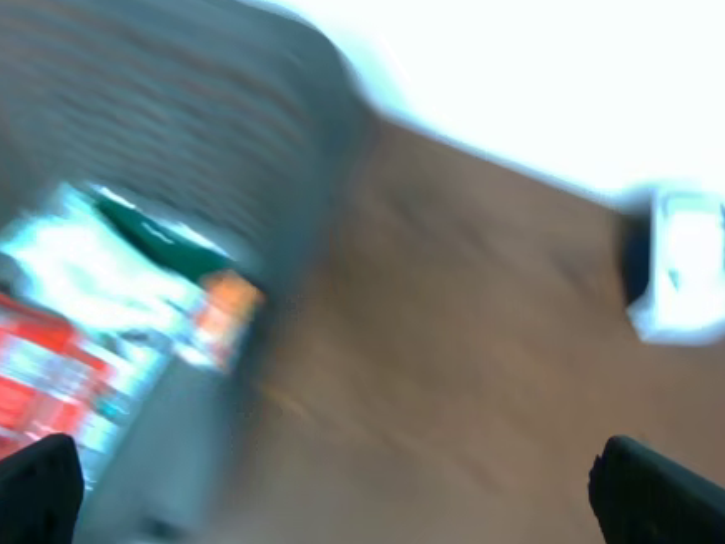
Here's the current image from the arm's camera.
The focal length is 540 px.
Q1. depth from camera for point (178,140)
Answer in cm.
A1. That's 41.0 centimeters.

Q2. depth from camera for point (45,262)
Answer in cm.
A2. That's 44.0 centimeters.

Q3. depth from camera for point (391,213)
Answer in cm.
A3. That's 58.3 centimeters.

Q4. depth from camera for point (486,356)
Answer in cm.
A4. That's 54.3 centimeters.

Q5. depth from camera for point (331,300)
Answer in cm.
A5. That's 53.6 centimeters.

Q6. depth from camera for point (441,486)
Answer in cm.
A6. That's 49.0 centimeters.

